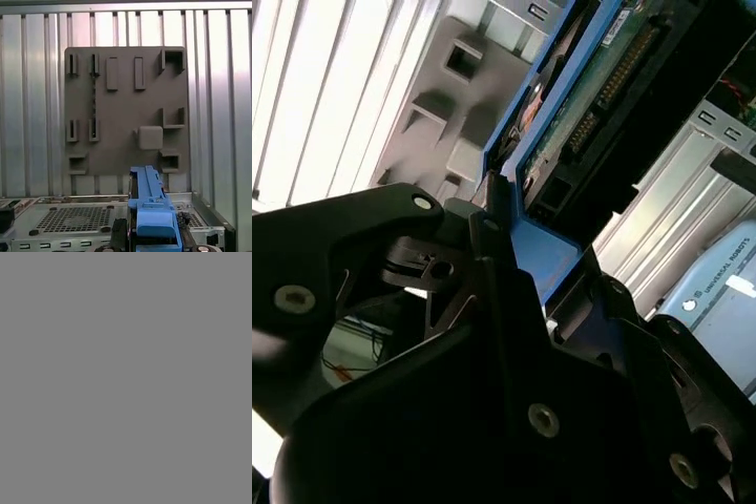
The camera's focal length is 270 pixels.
Where along the depth axis is pixel (38, 217), counting from the camera?
A: 50.7cm
B: 25.1cm
C: 35.6cm
Answer:
C
Could you estimate how far pixel (117, 5) is from the camera?
A: 29.3cm
B: 45.8cm
Answer:
B
Could you estimate how far pixel (105, 42) is from the camera?
A: 45.9cm
B: 22.2cm
C: 95.2cm
D: 197.2cm
Answer:
A
